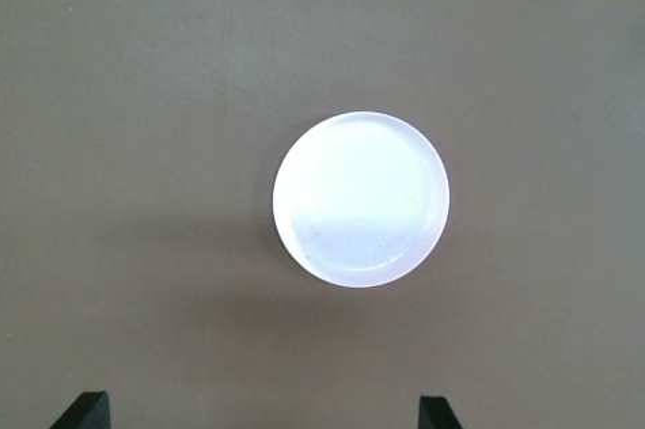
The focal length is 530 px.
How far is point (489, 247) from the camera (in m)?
0.584
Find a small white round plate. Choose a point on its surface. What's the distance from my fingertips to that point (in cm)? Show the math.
Where the fingertips would meet: pixel (268, 408), depth: about 16.4 cm
Small white round plate: pixel (361, 193), depth: about 56.2 cm
Forward = object depth - fingertip depth = 56.2 - 16.4 = 39.8 cm
Right of the fingertips: about 7.3 cm
Down from the fingertips: about -8.5 cm
Distance = sqrt(forward^2 + right^2 + down^2) = sqrt(39.8^2 + 7.3^2 + (-8.5)^2) = 41.3 cm
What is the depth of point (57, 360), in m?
0.578
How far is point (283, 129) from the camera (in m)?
0.548
